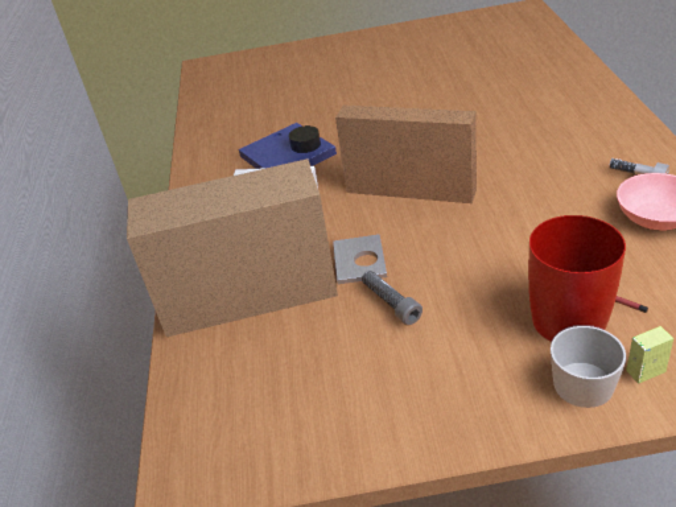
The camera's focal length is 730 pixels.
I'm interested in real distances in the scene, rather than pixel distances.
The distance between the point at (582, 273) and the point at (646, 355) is 4.2 in.
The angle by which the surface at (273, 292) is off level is 90 degrees.
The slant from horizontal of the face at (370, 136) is 90 degrees.
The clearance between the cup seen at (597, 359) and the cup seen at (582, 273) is 0.5 in.
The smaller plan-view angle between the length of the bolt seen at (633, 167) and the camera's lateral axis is 36 degrees.
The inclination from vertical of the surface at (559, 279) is 0 degrees.
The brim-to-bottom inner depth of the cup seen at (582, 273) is 4.6 in.
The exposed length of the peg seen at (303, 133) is 0.9 in.
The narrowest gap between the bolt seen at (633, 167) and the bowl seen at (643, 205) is 0.6 in.
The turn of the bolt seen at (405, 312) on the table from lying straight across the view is 56 degrees.
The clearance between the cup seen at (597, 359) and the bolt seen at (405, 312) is 6.6 in.
